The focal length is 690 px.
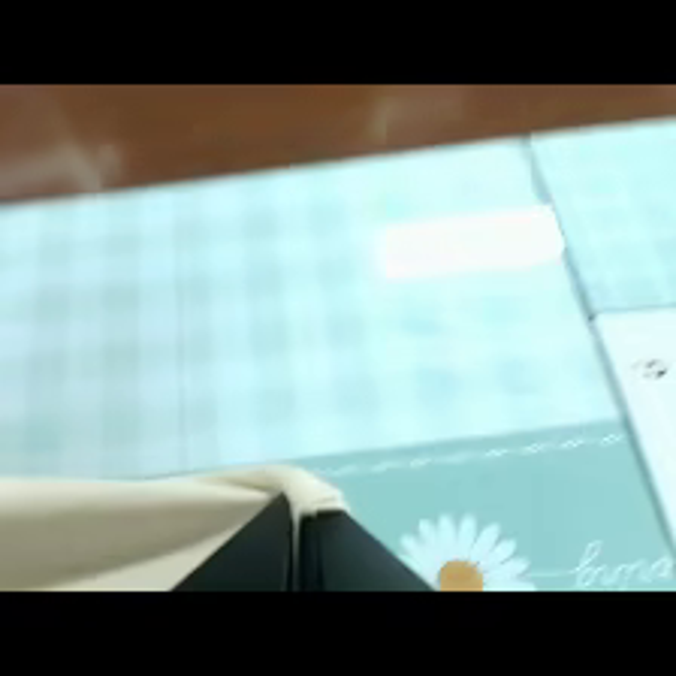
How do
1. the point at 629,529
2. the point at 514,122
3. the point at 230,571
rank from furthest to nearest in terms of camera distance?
the point at 514,122, the point at 629,529, the point at 230,571

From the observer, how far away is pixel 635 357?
66.7 cm

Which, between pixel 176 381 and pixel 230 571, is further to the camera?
pixel 176 381

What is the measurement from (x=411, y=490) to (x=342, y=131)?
17.72 inches

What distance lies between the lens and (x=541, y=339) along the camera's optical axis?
68.5 centimetres

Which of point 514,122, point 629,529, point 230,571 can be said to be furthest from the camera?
point 514,122

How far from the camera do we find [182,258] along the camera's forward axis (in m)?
0.77

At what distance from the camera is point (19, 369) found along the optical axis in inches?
28.42

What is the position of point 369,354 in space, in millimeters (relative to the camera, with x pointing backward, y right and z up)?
(-694, 77, 22)

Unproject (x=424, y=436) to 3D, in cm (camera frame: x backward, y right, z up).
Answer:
(-64.9, 12.3, -5.6)

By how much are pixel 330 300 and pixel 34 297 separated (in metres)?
0.33

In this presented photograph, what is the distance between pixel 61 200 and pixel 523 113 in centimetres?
55.6

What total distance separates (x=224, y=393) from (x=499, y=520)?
28.4cm

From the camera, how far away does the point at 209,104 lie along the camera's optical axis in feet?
2.85

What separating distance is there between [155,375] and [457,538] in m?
0.33

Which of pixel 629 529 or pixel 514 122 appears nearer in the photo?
pixel 629 529

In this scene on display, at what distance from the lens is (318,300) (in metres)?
0.73

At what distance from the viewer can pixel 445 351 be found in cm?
68.9

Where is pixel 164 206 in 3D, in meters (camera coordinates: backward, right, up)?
(-0.807, -0.150, 0.198)

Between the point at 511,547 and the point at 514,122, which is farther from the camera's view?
the point at 514,122

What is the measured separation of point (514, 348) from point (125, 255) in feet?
1.42

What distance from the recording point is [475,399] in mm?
662

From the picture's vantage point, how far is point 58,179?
838 millimetres
